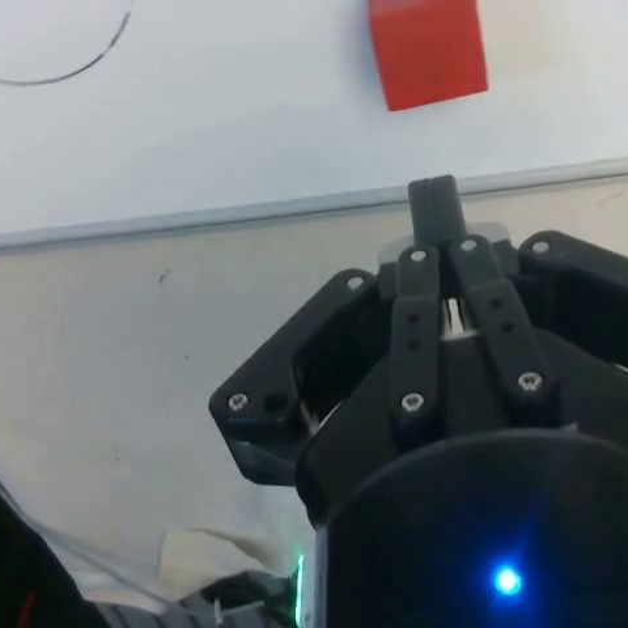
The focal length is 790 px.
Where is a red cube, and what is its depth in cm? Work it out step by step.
Pixel: (429, 50)
Edges: (375, 56), (481, 41)
Apparent size = sqrt((481 - 375)^2 + (56 - 41)^2) = 107 px
Real size ≈ 4.9 cm
Depth = focal length * real size / apparent size = 790 * 4.9 / 107 = 36.2 cm
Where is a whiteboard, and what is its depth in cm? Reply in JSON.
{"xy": [209, 117], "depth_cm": 45.7}
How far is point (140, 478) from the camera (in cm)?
71.3
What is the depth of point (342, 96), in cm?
44.4
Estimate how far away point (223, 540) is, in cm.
76.5
